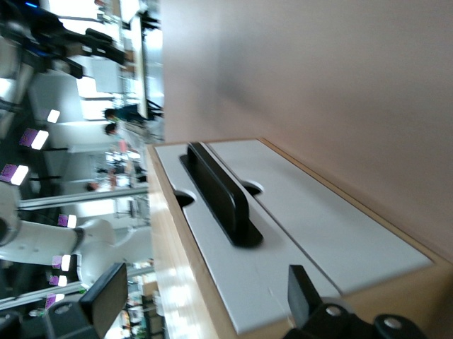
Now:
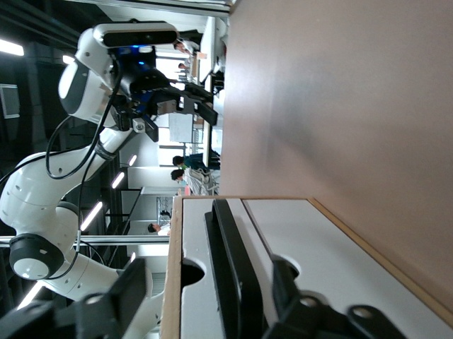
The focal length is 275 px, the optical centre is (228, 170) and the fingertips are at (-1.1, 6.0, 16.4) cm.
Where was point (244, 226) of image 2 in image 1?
[216, 162]
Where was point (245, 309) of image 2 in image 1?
[238, 212]
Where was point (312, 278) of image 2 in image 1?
[271, 192]
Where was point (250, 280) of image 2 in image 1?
[238, 193]
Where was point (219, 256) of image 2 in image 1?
[202, 186]
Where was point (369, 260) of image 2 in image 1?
[307, 177]
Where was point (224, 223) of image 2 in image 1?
[205, 159]
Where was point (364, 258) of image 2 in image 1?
[304, 176]
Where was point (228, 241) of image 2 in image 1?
[214, 171]
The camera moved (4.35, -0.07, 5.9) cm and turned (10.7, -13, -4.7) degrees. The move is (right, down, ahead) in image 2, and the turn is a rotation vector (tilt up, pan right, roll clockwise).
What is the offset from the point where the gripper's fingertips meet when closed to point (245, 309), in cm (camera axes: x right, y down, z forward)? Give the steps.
In image 1: (238, 212)
Lens distortion: small
Without the rotation = (238, 212) rotated by (-10.7, 13, 4.7) degrees = (298, 273)
Parallax in x = 298 - 245 = 53 px
Pixels from centre = 298 - 228 = 70 px
Depth = (focal length × move right - pixels from centre × move ahead) / parallax = (275 × 4.35 - 70 × 5.9) / 53 = (1196.25 - 413) / 53 = 783.25 / 53 = 14.8 cm
Right of the camera = (x - centre x) × depth / focal length = (245 - 228) × 14.8 / 275 = 0.9 cm
Down from the camera = (y - centre y) × depth / focal length = (309 - 170) × 14.8 / 275 = 7.5 cm
From the fingertips = (right, down, depth) - fingertips = (0.9, 7.5, 14.8) - (-1.1, 6.0, 16.4) = (2.0, 1.5, -1.6) cm
Would closing now pinch that exact spot? maybe
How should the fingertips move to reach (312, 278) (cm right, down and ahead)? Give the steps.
In image 1: (271, 192)
Lens distortion: small
Without the rotation = (271, 192) rotated by (-10.7, 13, 4.7) degrees = (337, 255)
Parallax in x = 337 - 312 = 25 px
Pixels from centre = 337 - 228 = 109 px
Depth = (focal length × move right - pixels from centre × move ahead) / parallax = (275 × 4.35 - 109 × 5.9) / 25 = (1196.25 - 643.1) / 25 = 553.15 / 25 = 22.1 cm
Right of the camera ≈ 6.8 cm
Down from the camera ≈ 8.8 cm
From the fingertips = (right, down, depth) - fingertips = (6.8, 8.8, 22.1) - (-1.1, 6.0, 16.4) = (7.9, 2.8, 5.7) cm
Would closing now pinch that exact spot? no
